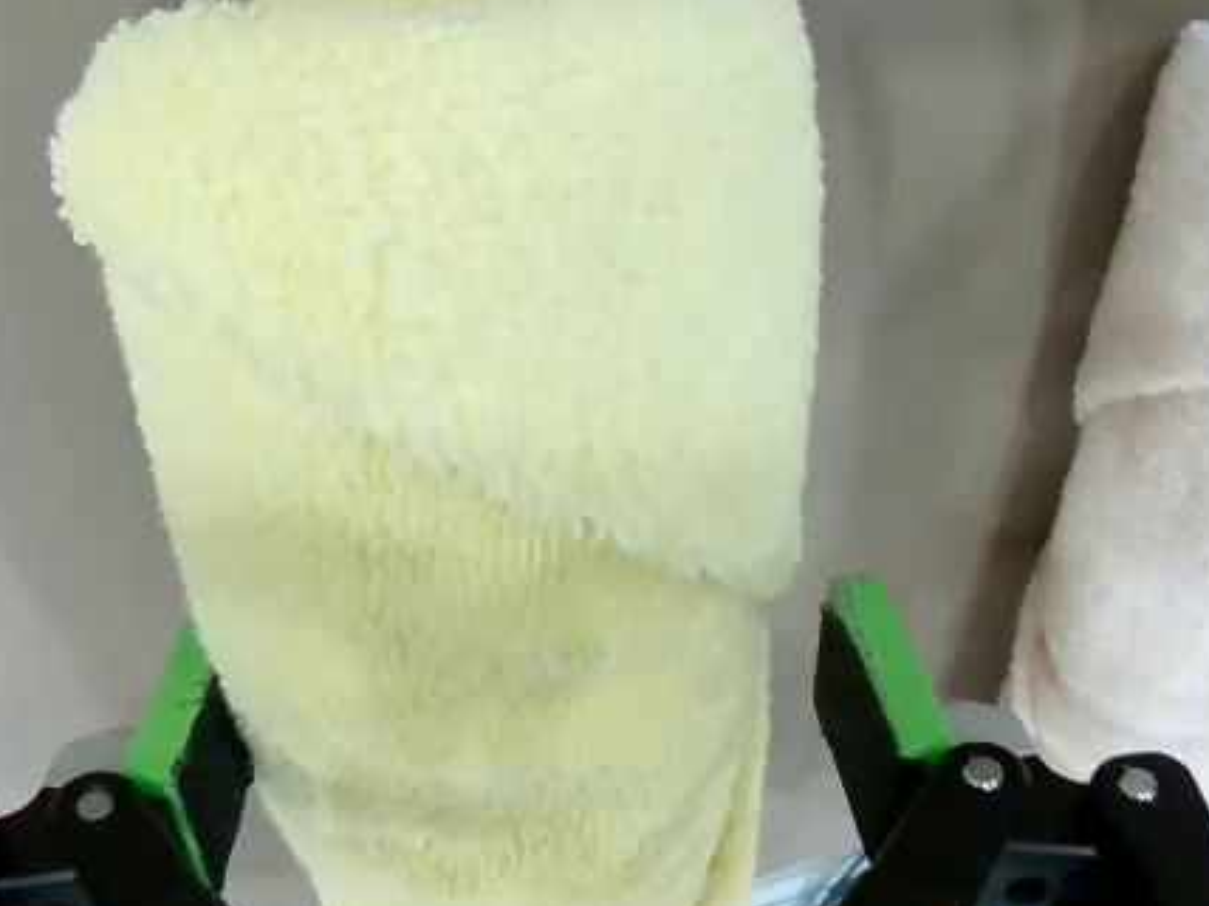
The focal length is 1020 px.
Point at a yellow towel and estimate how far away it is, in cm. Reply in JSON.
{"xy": [447, 213], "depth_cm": 8.0}
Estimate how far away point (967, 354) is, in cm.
18.5
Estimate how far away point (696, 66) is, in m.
0.082
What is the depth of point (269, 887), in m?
0.215
